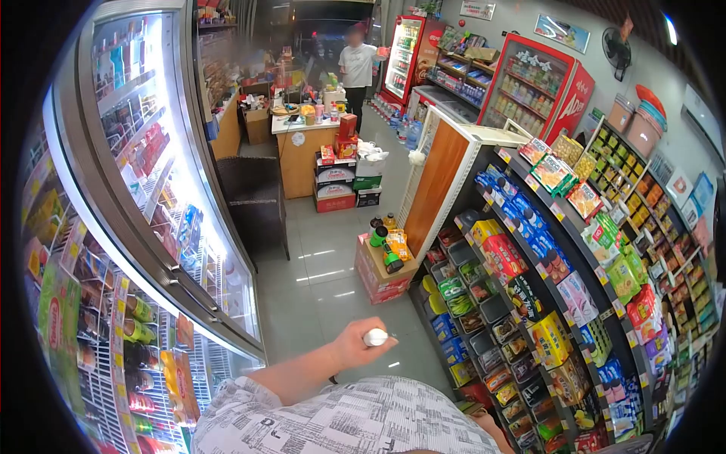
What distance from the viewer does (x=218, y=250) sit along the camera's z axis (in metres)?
1.199

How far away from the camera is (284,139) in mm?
1836

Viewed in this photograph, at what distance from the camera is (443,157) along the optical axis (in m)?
1.053

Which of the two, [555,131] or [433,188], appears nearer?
[433,188]

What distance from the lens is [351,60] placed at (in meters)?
2.423

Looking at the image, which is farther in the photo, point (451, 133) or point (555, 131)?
point (555, 131)

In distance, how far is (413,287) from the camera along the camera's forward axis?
1838mm

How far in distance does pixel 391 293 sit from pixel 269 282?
40.60 inches

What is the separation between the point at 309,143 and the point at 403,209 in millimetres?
1097

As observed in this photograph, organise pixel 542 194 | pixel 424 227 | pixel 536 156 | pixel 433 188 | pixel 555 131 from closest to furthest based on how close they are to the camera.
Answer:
pixel 542 194, pixel 536 156, pixel 433 188, pixel 424 227, pixel 555 131

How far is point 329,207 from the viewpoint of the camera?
8.454 ft

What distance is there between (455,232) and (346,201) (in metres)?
1.495

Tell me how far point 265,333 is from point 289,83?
296.7 cm

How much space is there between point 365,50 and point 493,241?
2.754 m

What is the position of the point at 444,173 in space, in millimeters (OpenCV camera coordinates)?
(317, -270, 1086)

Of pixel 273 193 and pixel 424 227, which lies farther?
pixel 273 193

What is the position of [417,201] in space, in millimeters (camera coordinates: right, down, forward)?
(228, -164, 1375)

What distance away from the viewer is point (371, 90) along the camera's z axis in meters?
4.763

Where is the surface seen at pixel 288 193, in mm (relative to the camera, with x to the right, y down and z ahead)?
(-955, -374, 2309)

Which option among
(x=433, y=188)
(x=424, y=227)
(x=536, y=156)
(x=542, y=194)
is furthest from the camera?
(x=424, y=227)

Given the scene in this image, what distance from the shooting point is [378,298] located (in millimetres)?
1717

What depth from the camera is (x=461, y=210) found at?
3.984 feet

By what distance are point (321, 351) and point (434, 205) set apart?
974 millimetres
